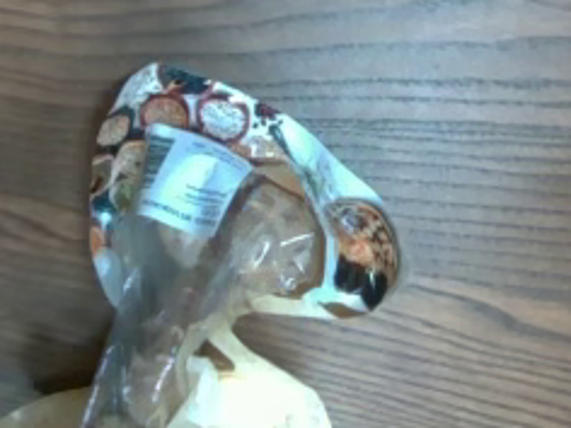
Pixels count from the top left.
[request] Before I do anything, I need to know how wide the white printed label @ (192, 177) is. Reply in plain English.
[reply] The true width of the white printed label @ (192, 177) is 3.3 cm.
